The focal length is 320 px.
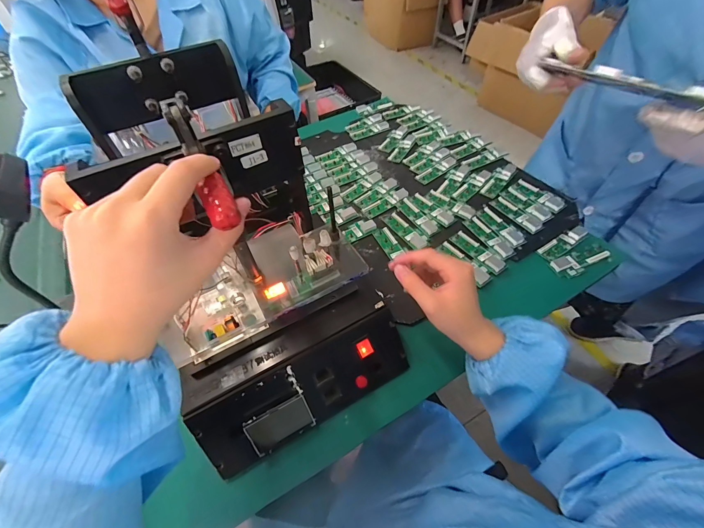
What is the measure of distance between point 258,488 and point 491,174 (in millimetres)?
660

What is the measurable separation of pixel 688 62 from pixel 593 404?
49.2 cm

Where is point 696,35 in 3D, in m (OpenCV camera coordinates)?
(0.475, -0.316, 0.447)

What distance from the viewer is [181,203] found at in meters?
0.195

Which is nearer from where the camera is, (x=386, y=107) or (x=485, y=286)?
(x=485, y=286)

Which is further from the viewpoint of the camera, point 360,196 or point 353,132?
point 353,132

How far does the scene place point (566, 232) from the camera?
1.863 feet

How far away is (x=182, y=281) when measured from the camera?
0.218 m

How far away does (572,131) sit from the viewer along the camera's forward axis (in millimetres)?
648

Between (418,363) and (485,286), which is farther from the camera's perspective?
(485,286)

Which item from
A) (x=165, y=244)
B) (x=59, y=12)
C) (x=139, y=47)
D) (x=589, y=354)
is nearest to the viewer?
(x=165, y=244)

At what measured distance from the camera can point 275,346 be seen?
379mm

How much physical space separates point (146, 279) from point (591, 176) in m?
0.768

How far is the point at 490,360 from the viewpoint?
0.352 meters

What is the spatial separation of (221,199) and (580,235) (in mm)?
589

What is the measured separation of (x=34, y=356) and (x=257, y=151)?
0.765 ft

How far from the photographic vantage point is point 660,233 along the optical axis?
0.635 m

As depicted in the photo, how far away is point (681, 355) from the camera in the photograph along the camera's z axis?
0.920 m

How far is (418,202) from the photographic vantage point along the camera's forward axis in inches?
24.55

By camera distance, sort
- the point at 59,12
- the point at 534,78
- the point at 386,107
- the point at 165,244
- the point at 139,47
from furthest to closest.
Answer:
the point at 386,107
the point at 59,12
the point at 534,78
the point at 139,47
the point at 165,244

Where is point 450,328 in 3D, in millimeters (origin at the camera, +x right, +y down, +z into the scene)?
(107, 69, 349)

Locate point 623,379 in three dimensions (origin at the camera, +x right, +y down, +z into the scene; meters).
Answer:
(0.921, 0.393, 1.103)

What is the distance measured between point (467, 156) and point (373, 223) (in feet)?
0.940
